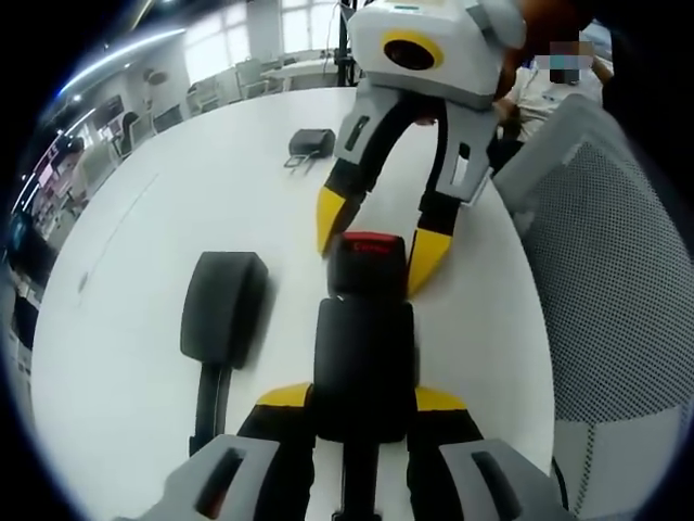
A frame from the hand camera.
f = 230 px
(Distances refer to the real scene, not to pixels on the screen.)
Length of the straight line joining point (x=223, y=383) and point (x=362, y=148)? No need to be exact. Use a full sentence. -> The straight-line distance between point (x=223, y=383) and point (x=362, y=148) is 176 millimeters.
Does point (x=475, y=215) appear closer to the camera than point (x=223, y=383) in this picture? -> no
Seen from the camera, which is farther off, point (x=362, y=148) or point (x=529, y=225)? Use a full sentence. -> As for point (x=362, y=148) and point (x=529, y=225), the farther away is point (x=529, y=225).
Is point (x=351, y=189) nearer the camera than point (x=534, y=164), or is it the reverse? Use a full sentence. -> Between point (x=534, y=164) and point (x=351, y=189), the nearer to the camera turns out to be point (x=351, y=189).
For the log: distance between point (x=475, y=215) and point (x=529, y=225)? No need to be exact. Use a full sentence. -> Between point (x=475, y=215) and point (x=529, y=225), the distance is 77 millimeters.
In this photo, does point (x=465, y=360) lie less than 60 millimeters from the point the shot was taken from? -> no
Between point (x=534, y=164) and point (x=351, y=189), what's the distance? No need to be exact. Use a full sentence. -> The actual distance between point (x=534, y=164) and point (x=351, y=189) is close to 228 millimeters.
